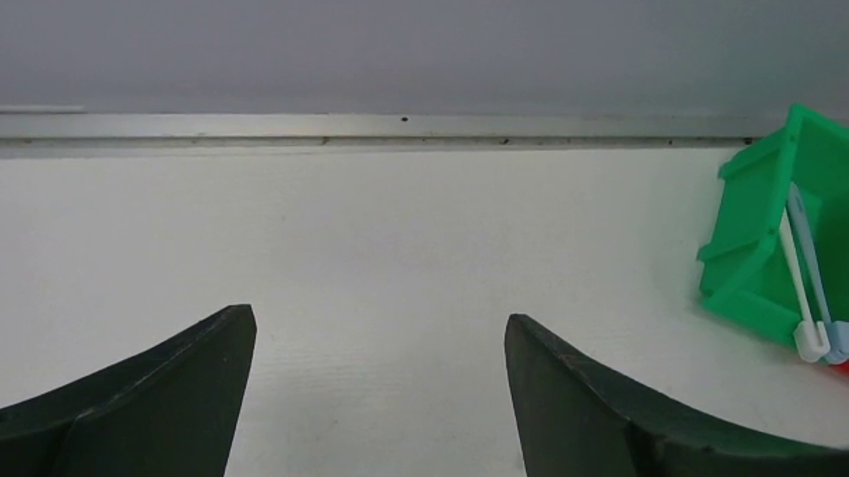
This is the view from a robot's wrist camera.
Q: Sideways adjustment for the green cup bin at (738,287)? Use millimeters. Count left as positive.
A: -275
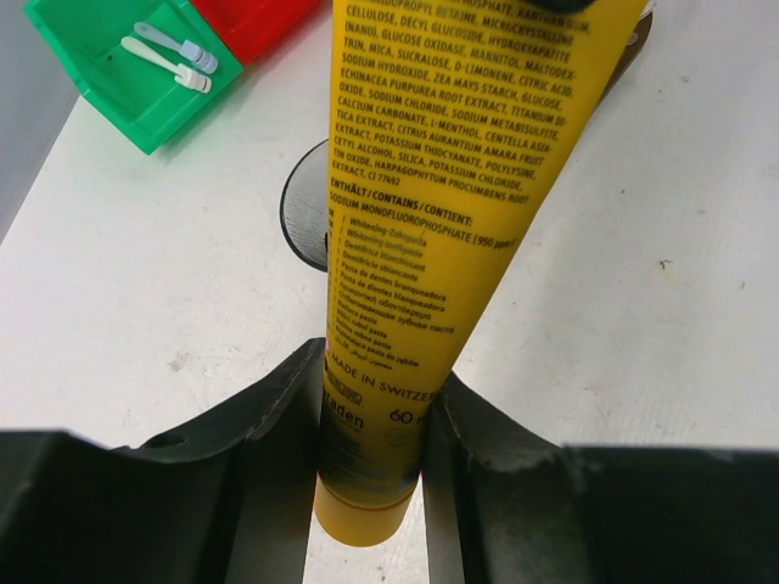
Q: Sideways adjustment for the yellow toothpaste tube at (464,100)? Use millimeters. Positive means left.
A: -16
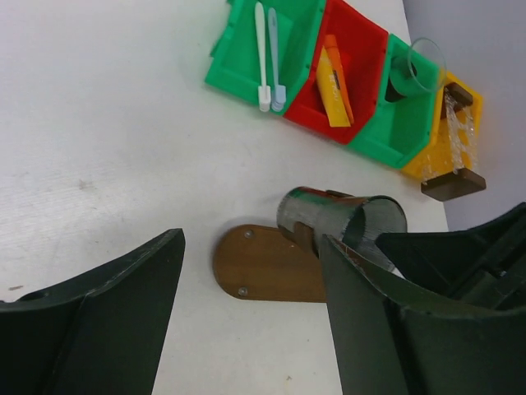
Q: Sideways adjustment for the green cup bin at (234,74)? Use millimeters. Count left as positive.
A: +34
